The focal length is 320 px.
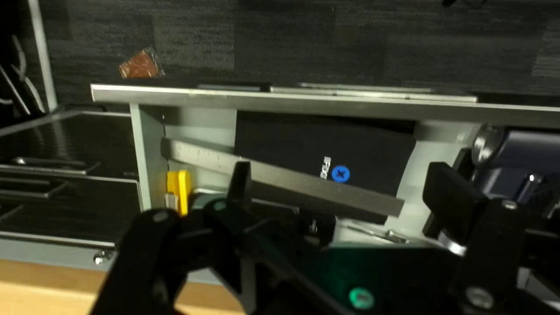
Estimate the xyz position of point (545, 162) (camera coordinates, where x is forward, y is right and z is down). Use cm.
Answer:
(34.0, 28.0, 0.4)

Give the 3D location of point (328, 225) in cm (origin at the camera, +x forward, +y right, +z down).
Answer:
(41.8, 6.1, 8.8)

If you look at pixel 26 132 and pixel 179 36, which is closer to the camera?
pixel 26 132

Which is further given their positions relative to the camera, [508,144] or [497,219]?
[508,144]

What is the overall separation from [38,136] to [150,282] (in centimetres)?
106.9

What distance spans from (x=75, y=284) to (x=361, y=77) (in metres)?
1.04

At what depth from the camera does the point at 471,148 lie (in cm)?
37.0

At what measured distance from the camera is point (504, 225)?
3.80 inches

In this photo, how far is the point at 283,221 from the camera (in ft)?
1.39

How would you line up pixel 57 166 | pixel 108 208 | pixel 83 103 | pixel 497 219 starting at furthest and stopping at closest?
pixel 83 103 > pixel 57 166 > pixel 108 208 > pixel 497 219

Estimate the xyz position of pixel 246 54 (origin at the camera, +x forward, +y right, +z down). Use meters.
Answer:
(1.222, -0.132, -0.395)

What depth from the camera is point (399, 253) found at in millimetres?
93

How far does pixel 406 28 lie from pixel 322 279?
1.18m

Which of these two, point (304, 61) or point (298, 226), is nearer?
point (298, 226)

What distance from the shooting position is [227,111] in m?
0.41

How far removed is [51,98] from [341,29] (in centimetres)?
129.6

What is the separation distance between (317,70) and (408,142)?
0.88 m

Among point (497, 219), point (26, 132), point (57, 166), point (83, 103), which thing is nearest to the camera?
point (497, 219)

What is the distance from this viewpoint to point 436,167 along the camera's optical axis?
15.2 cm

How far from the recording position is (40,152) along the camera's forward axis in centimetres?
78.3

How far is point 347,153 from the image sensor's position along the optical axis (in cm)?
37.6

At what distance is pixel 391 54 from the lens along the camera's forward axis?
1.11 meters

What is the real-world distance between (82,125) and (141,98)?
0.85 m
